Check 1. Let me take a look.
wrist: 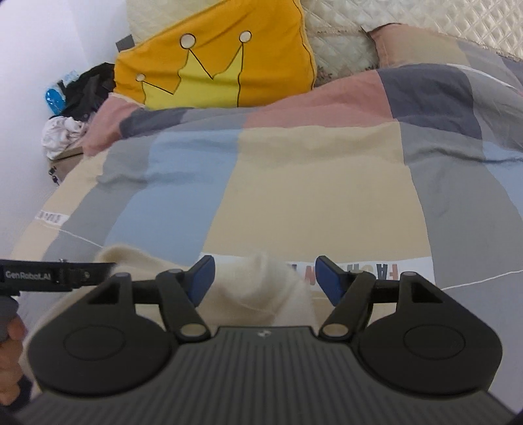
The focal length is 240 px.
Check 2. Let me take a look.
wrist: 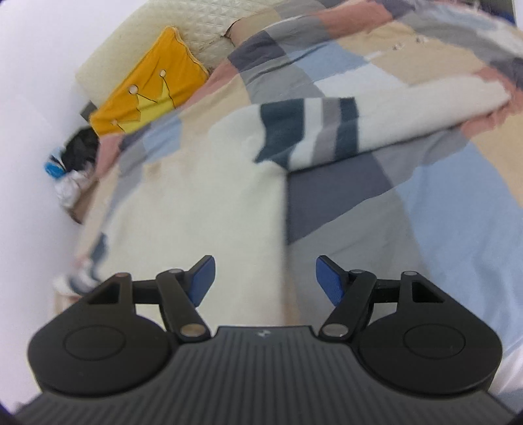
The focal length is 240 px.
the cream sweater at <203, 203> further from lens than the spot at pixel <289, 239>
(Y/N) Y
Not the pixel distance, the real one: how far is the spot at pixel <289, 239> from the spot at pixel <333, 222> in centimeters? approx. 6.4 centimetres
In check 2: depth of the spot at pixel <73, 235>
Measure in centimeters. approx. 116.2 centimetres
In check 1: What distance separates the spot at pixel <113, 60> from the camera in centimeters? approx. 89.1 centimetres
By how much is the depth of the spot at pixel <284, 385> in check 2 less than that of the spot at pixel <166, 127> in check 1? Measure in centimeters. 43.6 centimetres
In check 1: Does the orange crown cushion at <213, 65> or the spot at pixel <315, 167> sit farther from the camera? the orange crown cushion at <213, 65>
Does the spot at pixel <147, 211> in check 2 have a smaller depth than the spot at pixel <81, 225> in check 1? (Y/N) N
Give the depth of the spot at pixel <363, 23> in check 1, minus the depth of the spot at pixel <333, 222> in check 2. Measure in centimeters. 18.7 centimetres
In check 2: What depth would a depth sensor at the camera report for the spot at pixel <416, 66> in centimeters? approx. 41.7 centimetres
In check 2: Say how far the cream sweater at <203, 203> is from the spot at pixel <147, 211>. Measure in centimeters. approx. 18.9 centimetres
